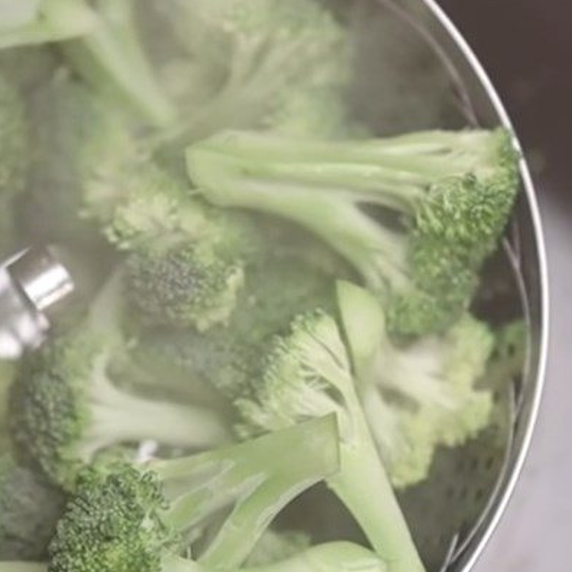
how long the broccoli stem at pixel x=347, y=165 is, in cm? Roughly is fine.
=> 7 cm
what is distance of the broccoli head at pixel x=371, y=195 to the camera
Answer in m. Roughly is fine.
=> 0.43 m
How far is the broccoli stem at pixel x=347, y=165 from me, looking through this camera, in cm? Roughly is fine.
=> 43 cm
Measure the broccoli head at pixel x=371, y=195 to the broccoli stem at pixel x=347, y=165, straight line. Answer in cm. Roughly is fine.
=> 1 cm
